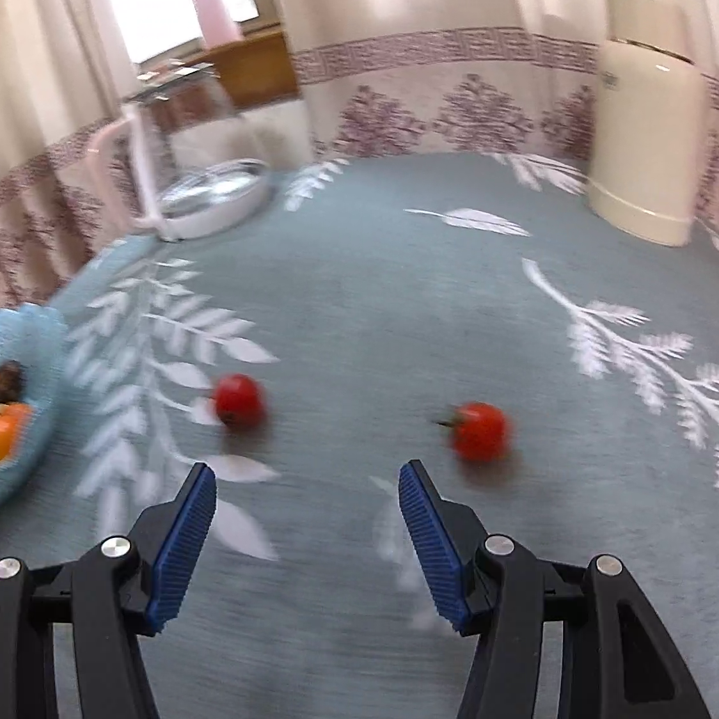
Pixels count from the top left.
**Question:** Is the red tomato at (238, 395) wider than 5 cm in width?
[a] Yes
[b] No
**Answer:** b

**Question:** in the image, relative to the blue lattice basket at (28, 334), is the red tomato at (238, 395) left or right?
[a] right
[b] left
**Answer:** a

